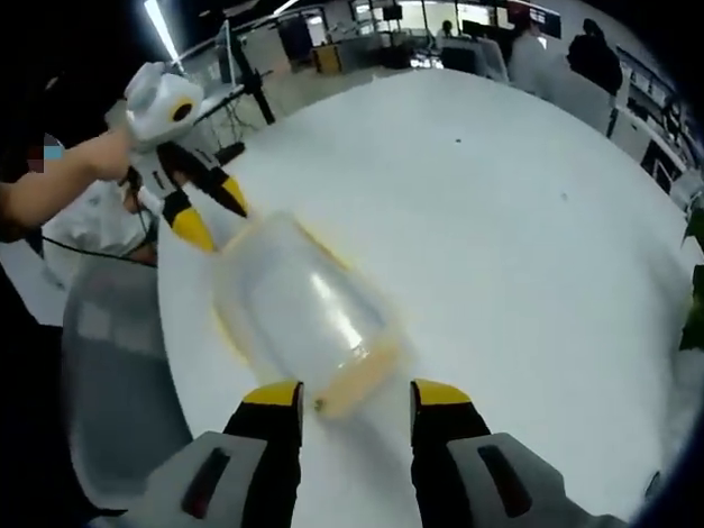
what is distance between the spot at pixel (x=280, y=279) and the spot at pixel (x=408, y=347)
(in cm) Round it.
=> 17 cm
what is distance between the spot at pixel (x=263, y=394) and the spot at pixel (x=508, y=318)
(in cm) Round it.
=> 22 cm
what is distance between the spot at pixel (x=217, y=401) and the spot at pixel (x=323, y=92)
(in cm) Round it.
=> 399 cm
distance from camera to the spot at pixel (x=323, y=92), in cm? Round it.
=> 300 cm
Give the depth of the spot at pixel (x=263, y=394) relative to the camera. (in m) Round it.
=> 0.08 m
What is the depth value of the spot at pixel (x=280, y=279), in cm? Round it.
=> 28 cm
